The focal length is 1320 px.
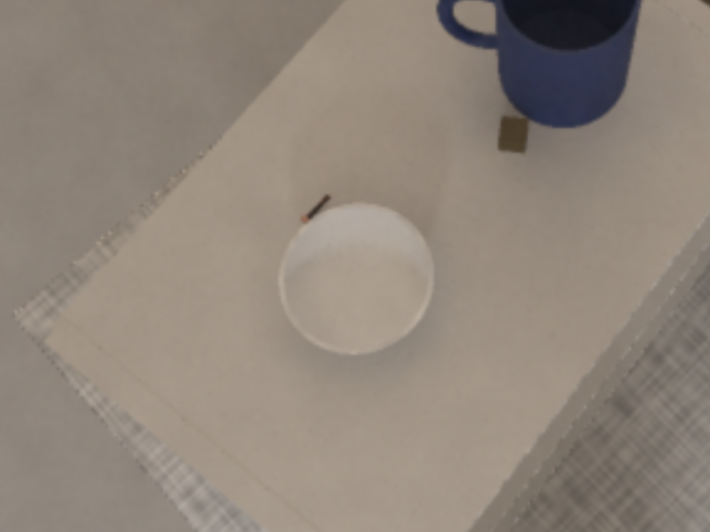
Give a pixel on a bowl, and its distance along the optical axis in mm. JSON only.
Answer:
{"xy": [356, 279], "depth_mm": 814}

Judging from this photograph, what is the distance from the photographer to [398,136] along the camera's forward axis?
0.839 meters

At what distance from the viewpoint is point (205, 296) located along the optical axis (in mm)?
827

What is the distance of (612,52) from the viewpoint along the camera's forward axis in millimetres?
731

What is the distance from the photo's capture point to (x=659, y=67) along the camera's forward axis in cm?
82.9

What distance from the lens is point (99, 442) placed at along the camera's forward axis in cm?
203.5

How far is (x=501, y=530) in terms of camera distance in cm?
113.5

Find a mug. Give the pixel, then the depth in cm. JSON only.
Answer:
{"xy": [558, 8], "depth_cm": 84.0}

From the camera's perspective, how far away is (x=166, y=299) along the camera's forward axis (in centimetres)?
83.0
